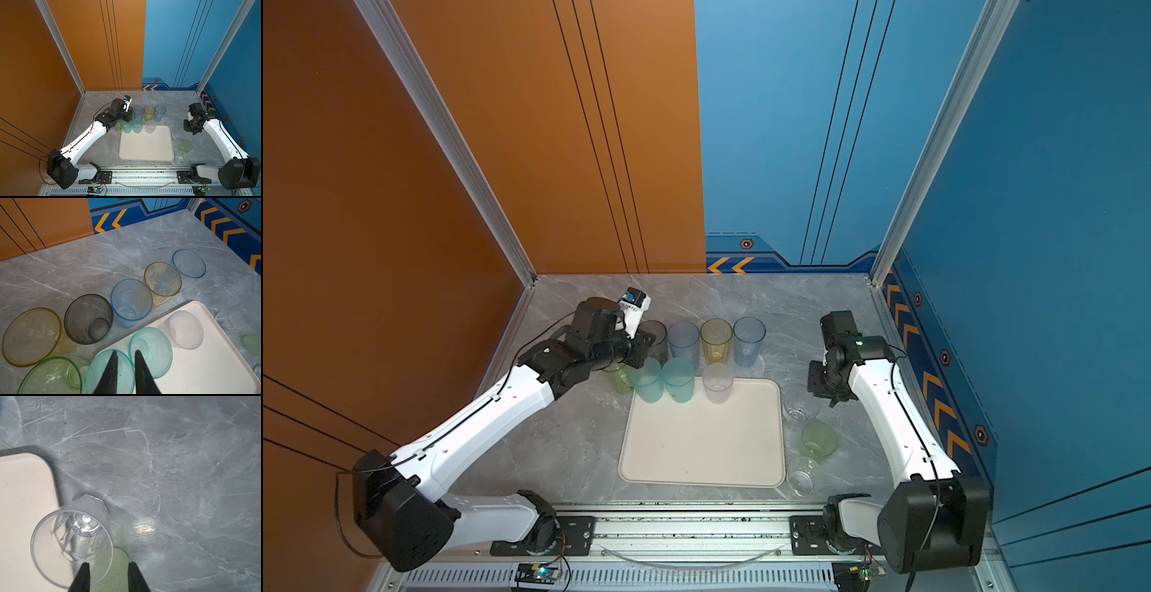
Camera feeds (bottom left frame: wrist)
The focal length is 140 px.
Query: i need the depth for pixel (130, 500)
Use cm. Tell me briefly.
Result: Seen from the camera, pixel (130, 500) lies at a depth of 22.7 cm.
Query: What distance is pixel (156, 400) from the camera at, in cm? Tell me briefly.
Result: The distance between the lens and pixel (156, 400) is 20.1 cm.
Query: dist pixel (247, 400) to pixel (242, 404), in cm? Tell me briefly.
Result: From pixel (247, 400) to pixel (242, 404) it is 0.8 cm.
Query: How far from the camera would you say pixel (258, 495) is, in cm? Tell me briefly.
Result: Relative to the camera, pixel (258, 495) sits at a depth of 24.7 cm.
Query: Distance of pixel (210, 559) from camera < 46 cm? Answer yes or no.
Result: Yes.
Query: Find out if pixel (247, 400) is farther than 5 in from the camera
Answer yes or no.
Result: Yes.
